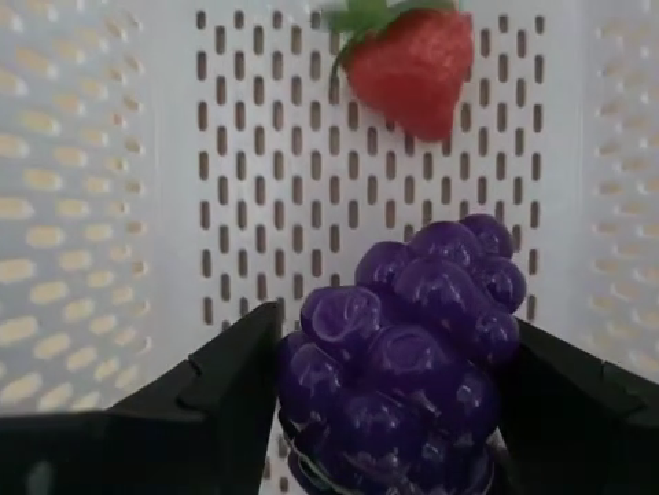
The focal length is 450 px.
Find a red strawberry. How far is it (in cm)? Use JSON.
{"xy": [405, 57], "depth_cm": 9.7}
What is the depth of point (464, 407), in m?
0.071
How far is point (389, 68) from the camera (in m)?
0.099
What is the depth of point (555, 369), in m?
0.074
